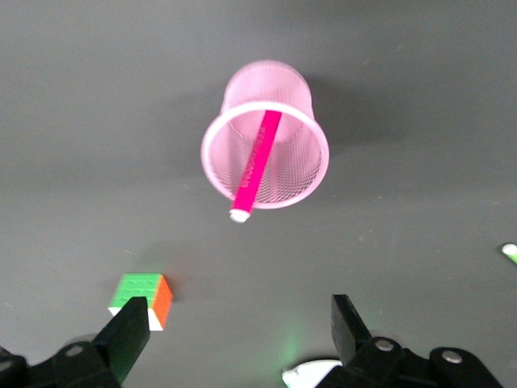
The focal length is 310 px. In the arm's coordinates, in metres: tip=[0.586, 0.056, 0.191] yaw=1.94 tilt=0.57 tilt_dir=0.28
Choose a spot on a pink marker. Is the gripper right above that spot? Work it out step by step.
Pink marker: pixel (241, 209)
Going straight down, the gripper lands at: (252, 212)
Gap right in the image: about -0.009 m
Gap up in the image: about 0.005 m
Image right, in the arm's axes = (cos(yaw), sin(yaw)) = (cos(1.94), sin(1.94)) = (-0.361, 0.933)
Image up, in the arm's axes = (-sin(yaw), cos(yaw)) = (-0.933, -0.361)
Move = gap right * image right + gap up * image up = -0.009 * (-0.361, 0.933) + 0.005 * (-0.933, -0.361) = (-0.001, -0.010) m
Goal = tip + move = (0.586, 0.056) + (-0.001, -0.010) = (0.585, 0.046) m
Length of the move = sqrt((-0.001)^2 + (-0.010)^2) = 0.010 m
Lined up (within 0.02 m)? 0.010 < 0.02, so yes
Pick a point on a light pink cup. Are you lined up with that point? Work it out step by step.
Light pink cup: pixel (266, 85)
Going straight down, the gripper lands at: (252, 212)
Gap right in the image: about 0.008 m
Gap up in the image: about 0.077 m
Image right, in the arm's axes = (cos(yaw), sin(yaw)) = (cos(1.94), sin(1.94)) = (-0.361, 0.933)
Image up, in the arm's axes = (-sin(yaw), cos(yaw)) = (-0.933, -0.361)
Move = gap right * image right + gap up * image up = 0.008 * (-0.361, 0.933) + 0.077 * (-0.933, -0.361) = (-0.075, -0.020) m
Goal = tip + move = (0.586, 0.056) + (-0.075, -0.020) = (0.511, 0.036) m
Length of the move = sqrt((-0.075)^2 + (-0.020)^2) = 0.078 m
Lined up (within 0.02 m)? 0.078 >= 0.02, so no
